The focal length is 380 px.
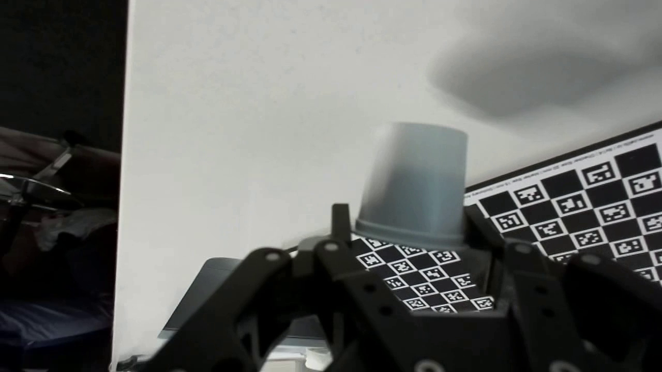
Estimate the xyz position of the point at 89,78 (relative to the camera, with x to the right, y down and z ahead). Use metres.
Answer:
(-0.865, -0.385, 1.344)

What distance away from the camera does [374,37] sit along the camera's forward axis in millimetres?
158

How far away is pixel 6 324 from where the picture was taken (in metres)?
1.298

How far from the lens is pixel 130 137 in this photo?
214 mm

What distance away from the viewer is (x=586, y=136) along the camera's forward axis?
22.1 cm

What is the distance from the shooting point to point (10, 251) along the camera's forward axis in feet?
5.203

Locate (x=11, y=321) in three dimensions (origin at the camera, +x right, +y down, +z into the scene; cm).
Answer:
(-110.9, 46.2, 130.7)

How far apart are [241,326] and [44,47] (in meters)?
1.532

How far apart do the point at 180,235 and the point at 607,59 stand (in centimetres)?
32.5

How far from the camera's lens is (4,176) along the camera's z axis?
1.622 meters

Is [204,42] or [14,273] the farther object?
[14,273]

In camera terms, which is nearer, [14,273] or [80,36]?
[80,36]

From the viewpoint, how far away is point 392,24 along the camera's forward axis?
153 mm

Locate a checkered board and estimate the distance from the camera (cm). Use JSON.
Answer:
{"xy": [574, 220], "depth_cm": 26.4}

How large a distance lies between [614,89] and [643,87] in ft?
0.044

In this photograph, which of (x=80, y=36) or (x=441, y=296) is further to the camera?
(x=80, y=36)

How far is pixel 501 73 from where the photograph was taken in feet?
0.582

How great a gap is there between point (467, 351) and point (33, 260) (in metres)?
1.915
